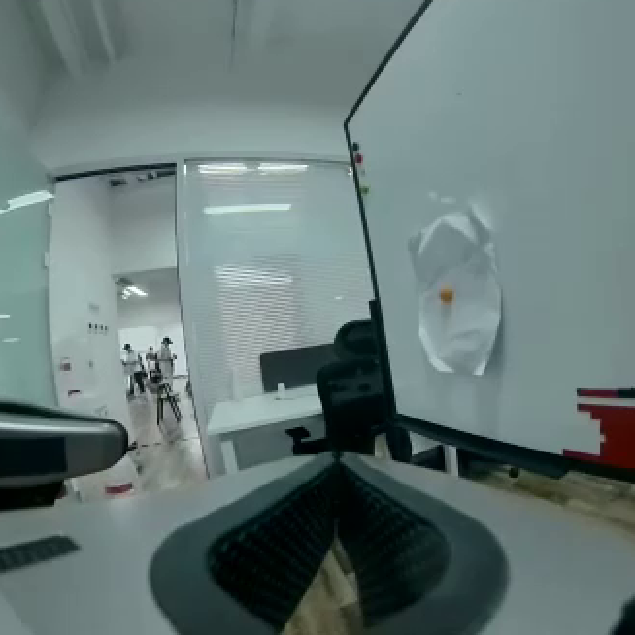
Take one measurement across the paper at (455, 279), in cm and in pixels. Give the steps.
Real size ≈ 30.0 cm
Endpoints: (448, 212), (466, 375)
Apparent size = √((466 - 448)² + (375 - 212)²) = 164 px
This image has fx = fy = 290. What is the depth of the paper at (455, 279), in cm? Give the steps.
Distance from the camera = focal length × real size / apparent size = 290 × 30.0 / 164 = 53.0 cm
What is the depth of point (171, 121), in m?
1.792
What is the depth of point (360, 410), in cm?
118.1
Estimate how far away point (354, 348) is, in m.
1.145
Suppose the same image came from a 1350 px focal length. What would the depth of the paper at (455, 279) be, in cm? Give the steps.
Distance from the camera = focal length × real size / apparent size = 1350 × 30.0 / 164 = 247.0 cm
